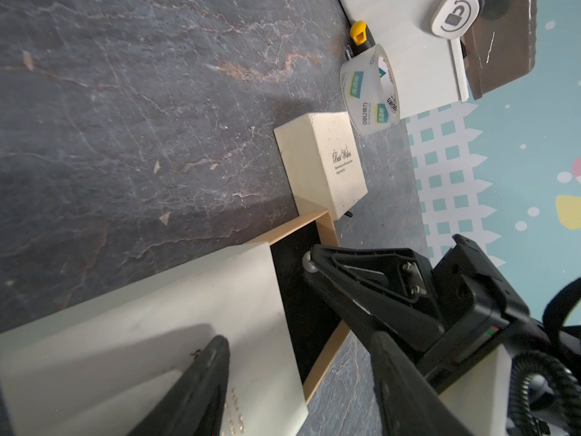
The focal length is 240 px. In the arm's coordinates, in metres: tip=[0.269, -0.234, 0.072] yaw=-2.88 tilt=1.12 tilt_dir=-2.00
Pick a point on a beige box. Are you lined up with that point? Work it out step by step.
Beige box: pixel (315, 140)
Going straight down, the gripper lands at: (253, 342)
Offset right in the image ≈ 0.050 m
Offset up in the image ≈ 0.121 m
Image right, in the arm's axes = (cos(yaw), sin(yaw)) = (cos(-2.88), sin(-2.88)) = (-0.966, -0.259)
Image up, in the arm's axes = (-sin(yaw), cos(yaw)) = (0.259, -0.966)
Move = offset right × image right + offset up × image up = 0.050 × (-0.966, -0.259) + 0.121 × (0.259, -0.966) = (-0.017, -0.130) m
Target = tip + move = (0.269, -0.234) + (-0.017, -0.130) = (0.252, -0.364) m
Length of the move = √((-0.017)² + (-0.130)²) = 0.131 m
Lined up (within 0.02 m)? 0.131 ≥ 0.02, so no
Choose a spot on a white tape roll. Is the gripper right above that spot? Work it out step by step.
White tape roll: pixel (368, 88)
Going straight down, the gripper lands at: (253, 342)
Offset right in the image ≈ 0.173 m
Offset up in the image ≈ 0.252 m
Image right, in the arm's axes = (cos(yaw), sin(yaw)) = (cos(-2.88), sin(-2.88)) = (-0.966, -0.259)
Image up, in the arm's axes = (-sin(yaw), cos(yaw)) = (0.259, -0.966)
Move = offset right × image right + offset up × image up = 0.173 × (-0.966, -0.259) + 0.252 × (0.259, -0.966) = (-0.102, -0.288) m
Target = tip + move = (0.269, -0.234) + (-0.102, -0.288) = (0.167, -0.522) m
Length of the move = √((-0.102)² + (-0.288)²) = 0.306 m
Lined up (within 0.02 m)? 0.306 ≥ 0.02, so no
